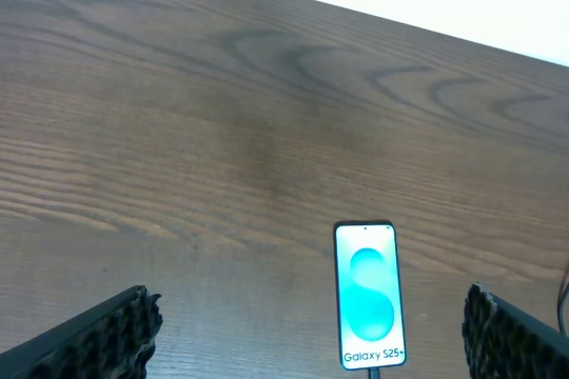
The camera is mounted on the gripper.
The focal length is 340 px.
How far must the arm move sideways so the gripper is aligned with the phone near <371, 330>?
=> 6.3 centimeters to the right
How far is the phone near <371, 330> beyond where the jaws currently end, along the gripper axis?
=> 20.1 centimeters
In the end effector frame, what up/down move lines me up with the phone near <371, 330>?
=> 23.5 centimeters down
